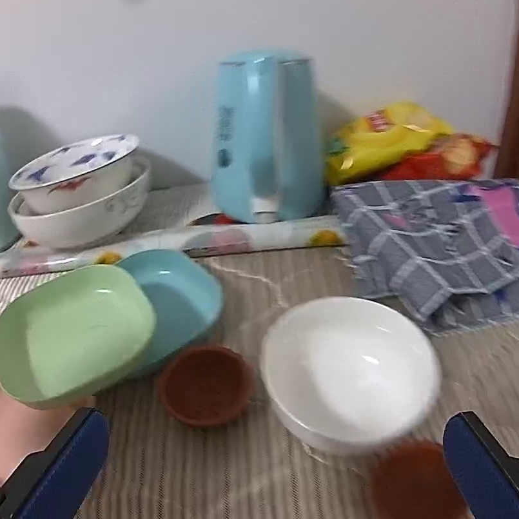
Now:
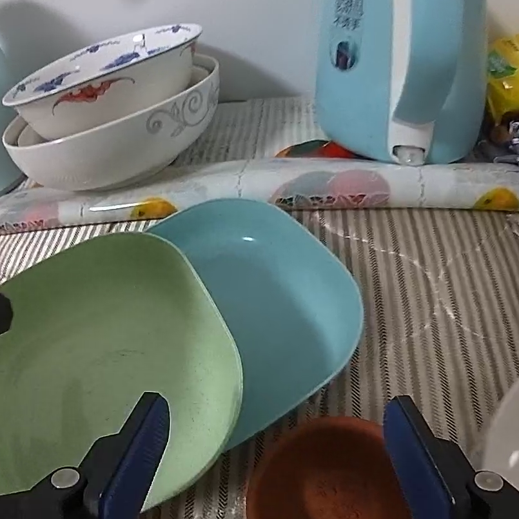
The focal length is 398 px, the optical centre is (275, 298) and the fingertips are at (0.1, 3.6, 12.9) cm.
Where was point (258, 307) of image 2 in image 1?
[168, 309]
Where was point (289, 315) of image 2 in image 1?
[185, 311]
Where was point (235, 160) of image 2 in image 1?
[161, 229]
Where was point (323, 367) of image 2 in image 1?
[200, 330]
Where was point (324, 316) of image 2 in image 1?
[204, 308]
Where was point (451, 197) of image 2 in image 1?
[290, 240]
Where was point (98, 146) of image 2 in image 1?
[74, 220]
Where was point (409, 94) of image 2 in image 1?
[255, 180]
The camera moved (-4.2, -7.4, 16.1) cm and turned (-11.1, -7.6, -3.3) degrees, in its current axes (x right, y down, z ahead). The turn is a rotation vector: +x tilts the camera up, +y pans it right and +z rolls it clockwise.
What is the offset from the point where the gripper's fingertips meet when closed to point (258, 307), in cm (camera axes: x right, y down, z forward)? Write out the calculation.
In image 1: (168, 309)
Lens distortion: small
Corrected for the turn = (168, 309) rotated by (11.1, 7.6, 3.3) degrees = (224, 227)
Shift in y = 227 - 307 = -80 px
Pixels from centre = 227 - 298 = -71 px
Depth = (focal length * move down - pixels from centre * move ahead) / shift = (398 * (-7.4) - (-71) * 16.1) / (-80) = (-2945.2 - (-1143.1)) / (-80) = -1802.1 / (-80) = 22.5 cm
Right of the camera = (x - centre x) * depth / focal length = (258 - 275) * 22.5 / 398 = -1.0 cm
Down from the camera = (y - centre y) * depth / focal length = (307 - 298) * 22.5 / 398 = 0.5 cm
Offset = (right, down, depth) - fingertips = (-1.0, 0.5, 22.5) - (0.1, 3.6, 12.9) = (-1.1, -3.1, 9.6) cm
Between the fingers? no
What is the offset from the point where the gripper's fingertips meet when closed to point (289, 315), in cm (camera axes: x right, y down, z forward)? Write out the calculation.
In image 1: (185, 311)
Lens distortion: small
Corrected for the turn = (185, 311) rotated by (11.1, 7.6, 3.3) degrees = (240, 230)
Shift in y = 230 - 315 = -85 px
Pixels from centre = 230 - 298 = -68 px
Depth = (focal length * move down - pixels from centre * move ahead) / shift = (398 * (-7.4) - (-68) * 16.1) / (-85) = (-2945.2 - (-1094.8)) / (-85) = -1850.4 / (-85) = 21.8 cm
Right of the camera = (x - centre x) * depth / focal length = (289 - 275) * 21.8 / 398 = 0.8 cm
Down from the camera = (y - centre y) * depth / focal length = (315 - 298) * 21.8 / 398 = 0.9 cm
Offset = (right, down, depth) - fingertips = (0.8, 0.9, 21.8) - (0.1, 3.6, 12.9) = (0.7, -2.7, 8.9) cm
Between the fingers? no
